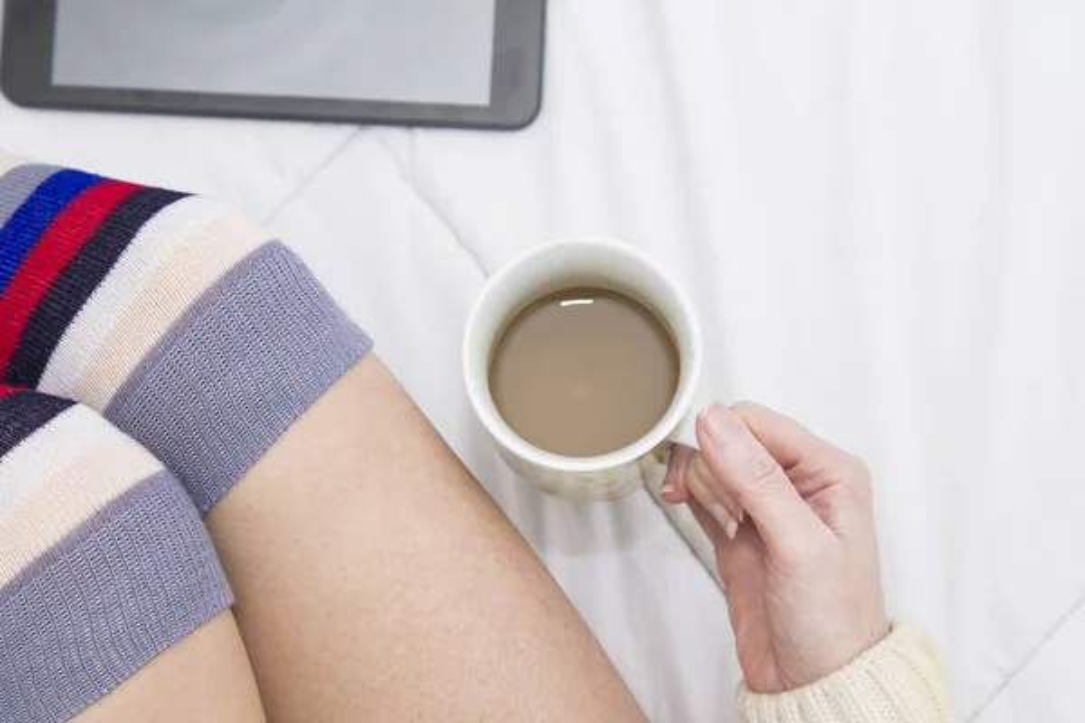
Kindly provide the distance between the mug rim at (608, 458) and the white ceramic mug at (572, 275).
2.9 in
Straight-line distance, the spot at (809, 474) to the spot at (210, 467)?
8.7 in
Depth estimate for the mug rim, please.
21.8 in
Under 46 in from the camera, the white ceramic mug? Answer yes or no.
yes
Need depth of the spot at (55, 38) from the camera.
27.0 in
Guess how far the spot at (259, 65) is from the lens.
27.0 in
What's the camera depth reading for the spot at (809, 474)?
23.1 in
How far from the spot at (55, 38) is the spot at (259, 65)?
3.5 in
